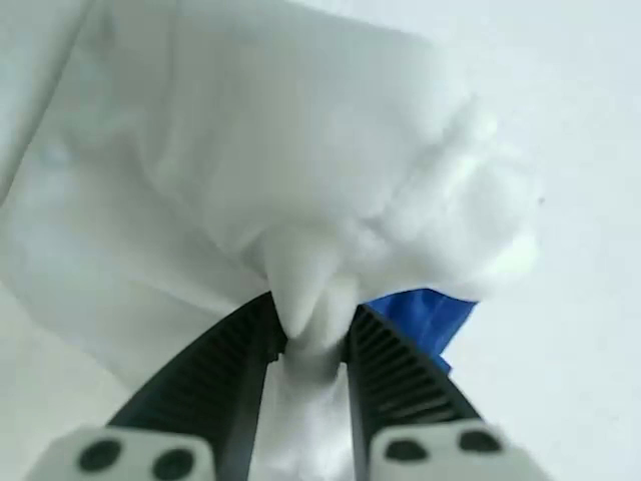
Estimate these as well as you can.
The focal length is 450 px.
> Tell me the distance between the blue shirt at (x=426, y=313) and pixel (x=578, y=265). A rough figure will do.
101mm
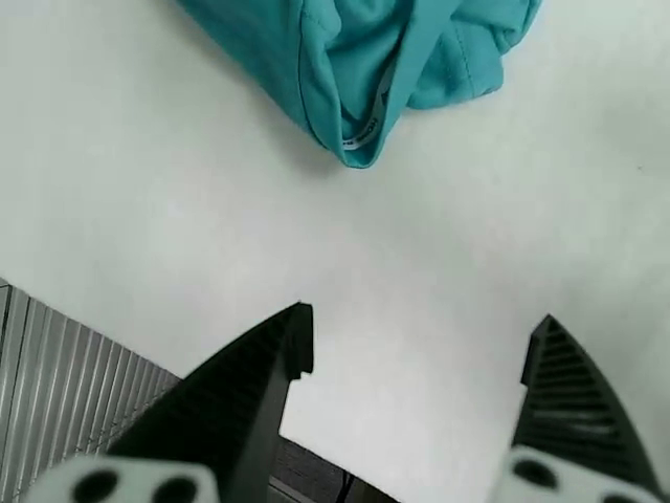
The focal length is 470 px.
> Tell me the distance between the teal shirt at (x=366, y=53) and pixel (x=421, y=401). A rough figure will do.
153mm
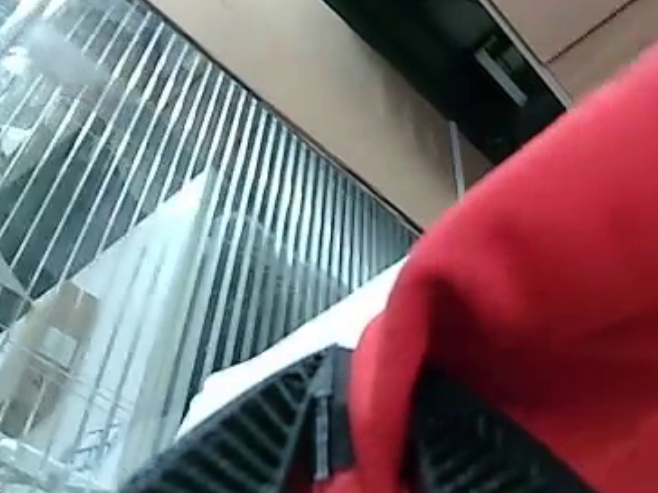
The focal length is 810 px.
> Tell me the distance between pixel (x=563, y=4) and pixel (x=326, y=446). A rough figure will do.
1637mm
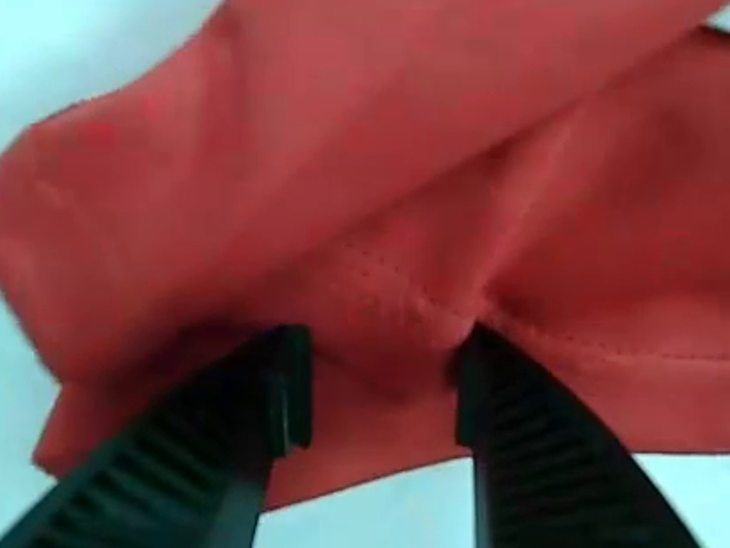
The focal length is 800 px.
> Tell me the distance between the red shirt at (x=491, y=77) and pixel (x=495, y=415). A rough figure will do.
49mm
